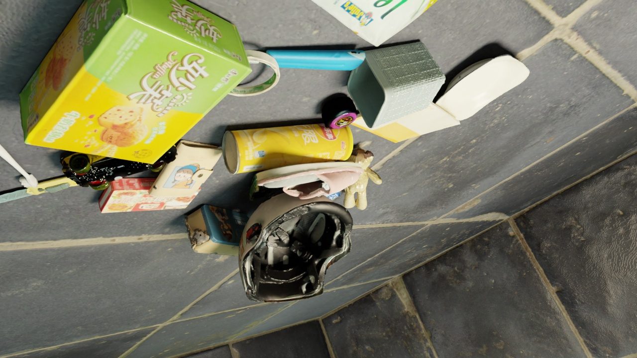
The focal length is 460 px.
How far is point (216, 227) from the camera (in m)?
0.956
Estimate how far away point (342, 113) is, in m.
0.734
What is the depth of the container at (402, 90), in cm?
69.0
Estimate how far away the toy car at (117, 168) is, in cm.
64.7
